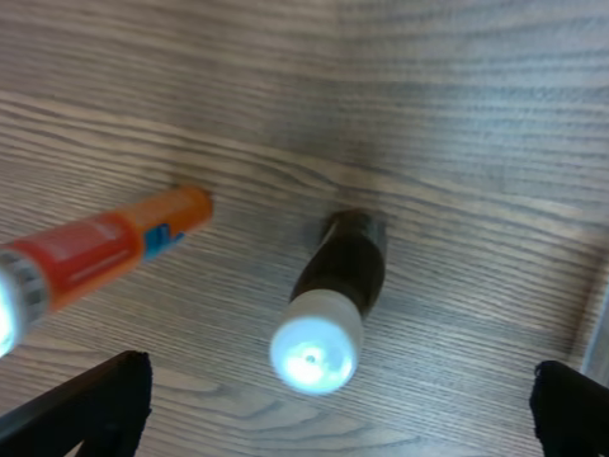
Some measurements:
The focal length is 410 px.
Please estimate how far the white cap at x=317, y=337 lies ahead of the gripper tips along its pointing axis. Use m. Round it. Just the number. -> 0.03
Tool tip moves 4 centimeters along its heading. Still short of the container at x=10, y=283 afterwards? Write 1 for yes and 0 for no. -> 0
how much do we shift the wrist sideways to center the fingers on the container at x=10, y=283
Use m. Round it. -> left: 0.09
